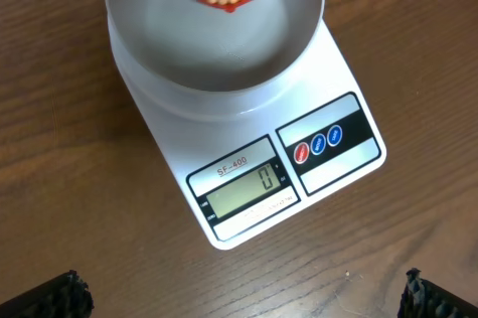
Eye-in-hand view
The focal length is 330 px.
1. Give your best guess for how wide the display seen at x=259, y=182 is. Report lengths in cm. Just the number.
1.8
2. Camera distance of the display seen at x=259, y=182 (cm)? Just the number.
23.8
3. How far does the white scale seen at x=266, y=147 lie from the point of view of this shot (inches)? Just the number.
9.3
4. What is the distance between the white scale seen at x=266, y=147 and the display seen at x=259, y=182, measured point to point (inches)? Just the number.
1.0
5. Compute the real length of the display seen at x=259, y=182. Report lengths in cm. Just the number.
5.2
